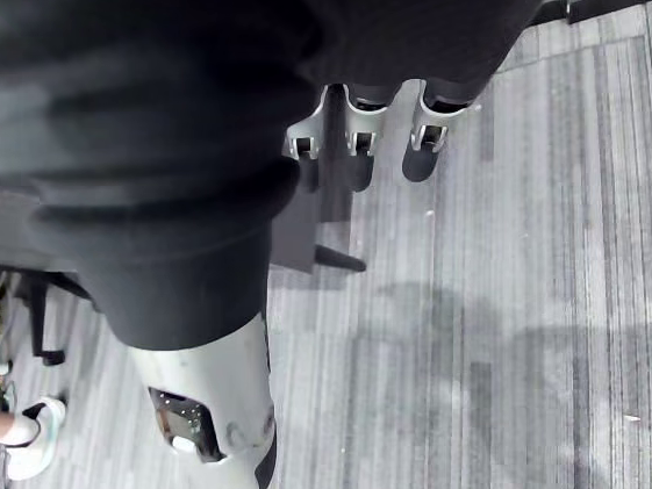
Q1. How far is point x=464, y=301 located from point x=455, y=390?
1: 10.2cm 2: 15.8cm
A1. 2

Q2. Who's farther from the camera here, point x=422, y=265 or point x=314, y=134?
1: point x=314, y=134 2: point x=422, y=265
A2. 2

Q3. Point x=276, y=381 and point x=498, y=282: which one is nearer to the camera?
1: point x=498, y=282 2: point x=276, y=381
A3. 1

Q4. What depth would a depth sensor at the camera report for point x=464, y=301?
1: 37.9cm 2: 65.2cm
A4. 2

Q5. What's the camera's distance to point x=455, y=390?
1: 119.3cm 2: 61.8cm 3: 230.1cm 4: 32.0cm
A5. 2

